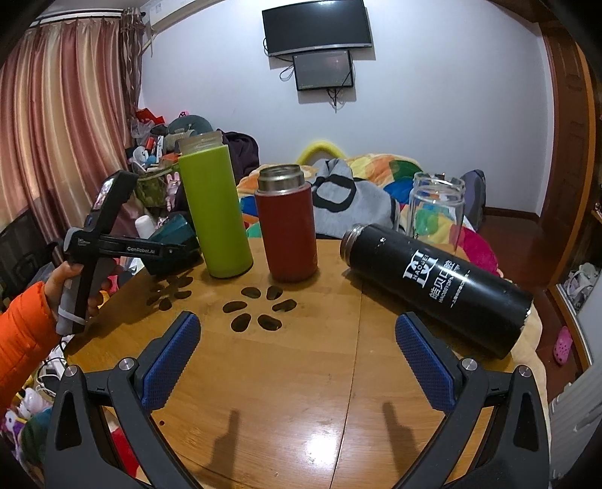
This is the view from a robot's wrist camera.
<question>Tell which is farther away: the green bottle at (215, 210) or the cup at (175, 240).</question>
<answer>The cup</answer>
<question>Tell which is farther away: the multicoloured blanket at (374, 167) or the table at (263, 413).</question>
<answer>The multicoloured blanket</answer>
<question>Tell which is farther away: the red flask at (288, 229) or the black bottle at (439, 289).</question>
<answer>The red flask</answer>
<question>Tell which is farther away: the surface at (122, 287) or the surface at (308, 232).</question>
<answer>The surface at (122, 287)</answer>
